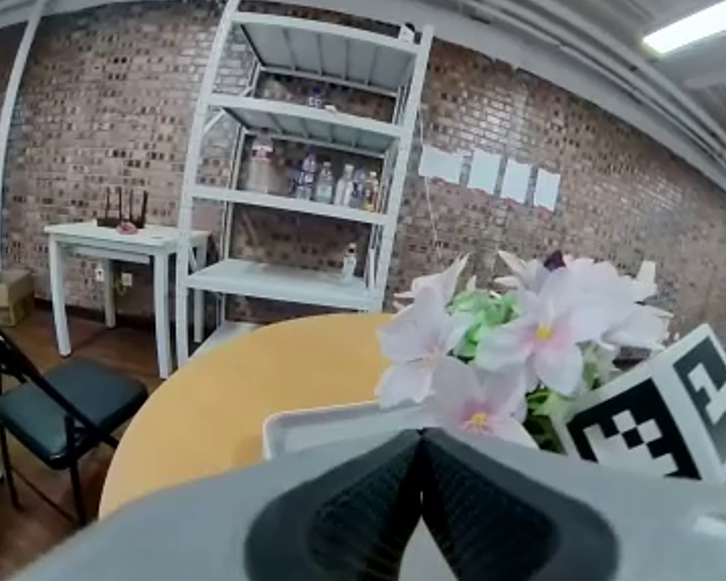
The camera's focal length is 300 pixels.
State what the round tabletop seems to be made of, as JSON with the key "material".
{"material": "wood or wood-look laminate"}
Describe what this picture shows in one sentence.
A gripper's dark fingertips point toward a round table with pale pink flowers and a black-and-white patterned marker, in a room with a brick-patterned wall, a metal shelf and a folding chair.
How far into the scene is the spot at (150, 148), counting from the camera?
Around 6ft.
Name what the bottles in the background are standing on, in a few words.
A light-coloured shelving unit
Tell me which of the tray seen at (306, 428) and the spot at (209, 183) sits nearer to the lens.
The tray seen at (306, 428).
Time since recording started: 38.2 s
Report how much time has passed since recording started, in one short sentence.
38.2 s have passed since recording started.
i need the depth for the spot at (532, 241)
Around 7ft.
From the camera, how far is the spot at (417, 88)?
Around 4ft.
